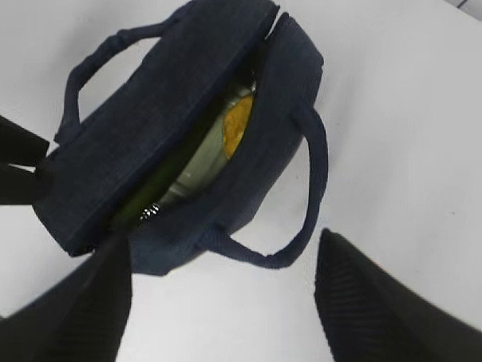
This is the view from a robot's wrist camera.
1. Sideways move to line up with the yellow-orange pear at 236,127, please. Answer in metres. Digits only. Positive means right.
+0.010
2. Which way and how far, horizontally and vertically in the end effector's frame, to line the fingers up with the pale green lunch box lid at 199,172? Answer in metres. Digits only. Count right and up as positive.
[-0.014, -0.026]
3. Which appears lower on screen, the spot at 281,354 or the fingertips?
the spot at 281,354
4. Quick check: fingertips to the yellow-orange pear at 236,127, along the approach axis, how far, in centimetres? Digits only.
14.2
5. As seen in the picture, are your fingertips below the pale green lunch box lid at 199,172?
yes
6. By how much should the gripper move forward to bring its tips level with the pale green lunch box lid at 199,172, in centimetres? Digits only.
12.6
